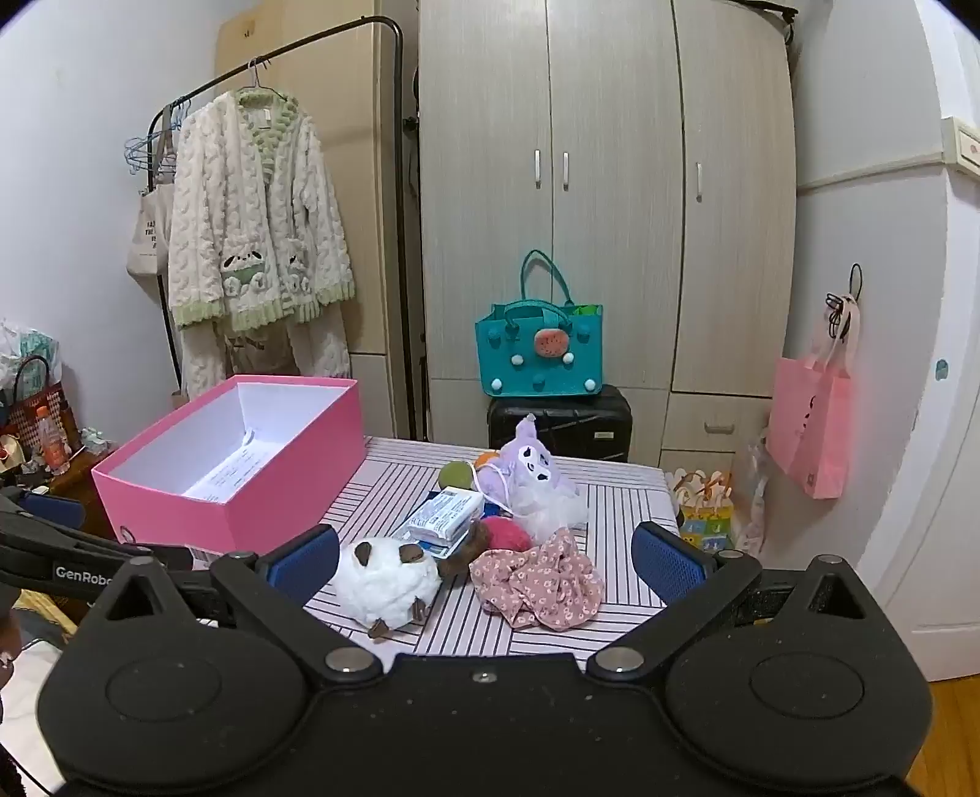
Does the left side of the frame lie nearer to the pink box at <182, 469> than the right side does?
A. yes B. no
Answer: A. yes
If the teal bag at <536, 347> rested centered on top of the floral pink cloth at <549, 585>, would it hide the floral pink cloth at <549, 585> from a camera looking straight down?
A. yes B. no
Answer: A. yes
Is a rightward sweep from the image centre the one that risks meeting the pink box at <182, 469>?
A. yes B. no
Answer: B. no
